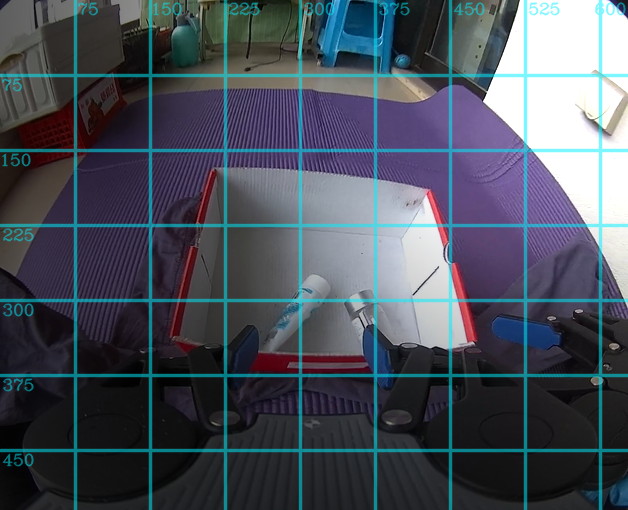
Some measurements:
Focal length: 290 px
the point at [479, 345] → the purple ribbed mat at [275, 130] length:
62 cm.
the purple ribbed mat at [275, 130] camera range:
66 cm.
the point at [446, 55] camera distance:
110 cm.
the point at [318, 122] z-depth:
70 cm.
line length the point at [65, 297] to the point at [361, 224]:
46 cm.
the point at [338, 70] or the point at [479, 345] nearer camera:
The point at [479, 345].
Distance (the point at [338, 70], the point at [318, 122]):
64 cm.
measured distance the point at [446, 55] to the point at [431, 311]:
145 cm.
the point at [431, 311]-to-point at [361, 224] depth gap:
8 cm.
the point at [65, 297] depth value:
32 cm.
